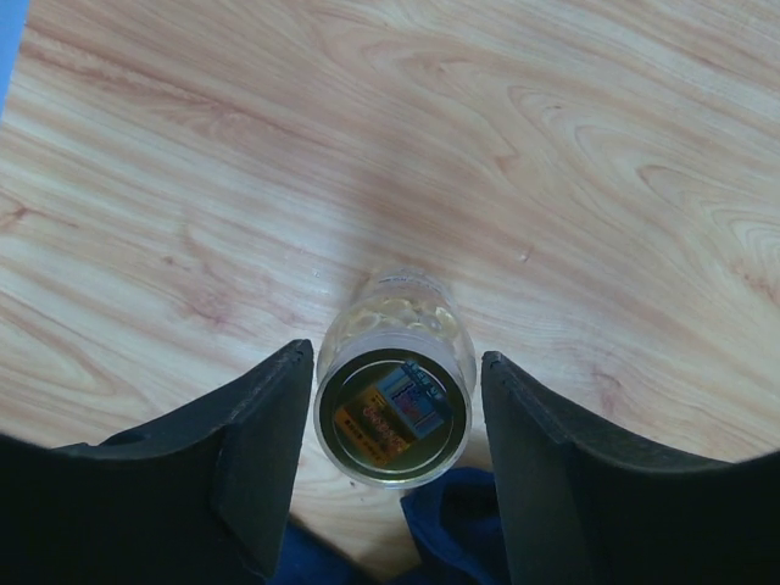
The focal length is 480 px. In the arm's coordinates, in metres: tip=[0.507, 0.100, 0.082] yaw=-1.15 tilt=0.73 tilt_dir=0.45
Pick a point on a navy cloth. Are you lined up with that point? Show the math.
Navy cloth: pixel (453, 521)
Going straight down, the gripper lands at: (395, 356)
Gap right in the picture ≈ 0.024 m
Gap up in the picture ≈ -0.081 m
Picture right, in the arm's axes = (cos(yaw), sin(yaw)) = (cos(-1.15), sin(-1.15)) = (0.408, -0.913)
Picture up, in the arm's axes = (-sin(yaw), cos(yaw)) = (0.913, 0.408)
Move = gap right × picture right + gap up × picture up = 0.024 × (0.408, -0.913) + (-0.081) × (0.913, 0.408) = (-0.064, -0.055) m
New position = tip + move = (0.507, 0.100) + (-0.064, -0.055) = (0.443, 0.045) m
Length of the move = √((-0.064)² + (-0.055)²) = 0.084 m
Lined up (within 0.02 m)? 0.084 ≥ 0.02, so no
